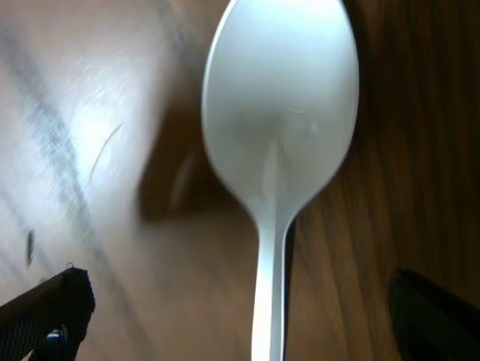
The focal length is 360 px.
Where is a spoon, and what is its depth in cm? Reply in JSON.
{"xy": [281, 79], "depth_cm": 8.8}
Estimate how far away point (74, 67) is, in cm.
9.6
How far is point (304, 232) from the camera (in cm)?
11.3
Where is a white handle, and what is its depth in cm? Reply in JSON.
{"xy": [268, 316], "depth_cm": 12.5}
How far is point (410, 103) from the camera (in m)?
0.097
